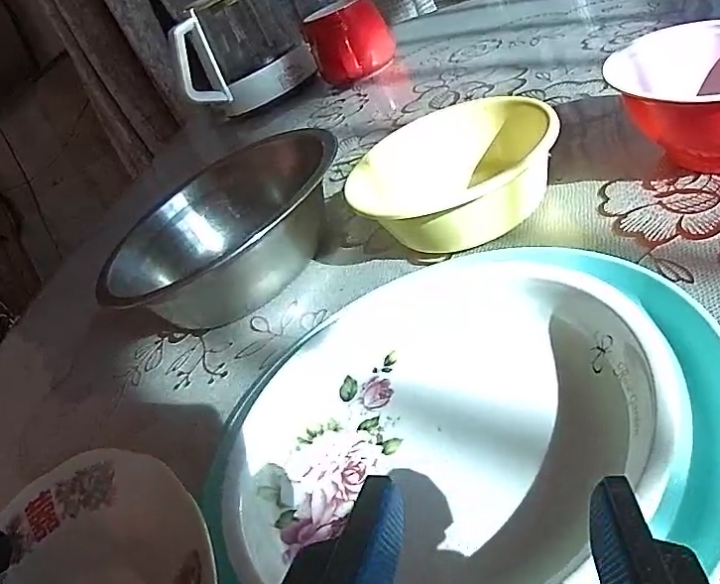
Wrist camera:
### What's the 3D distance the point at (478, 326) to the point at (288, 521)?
around 10.1 centimetres

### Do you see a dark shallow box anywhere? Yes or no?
no

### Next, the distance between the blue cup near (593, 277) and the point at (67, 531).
blue cup not found

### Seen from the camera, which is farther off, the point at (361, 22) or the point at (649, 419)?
the point at (361, 22)

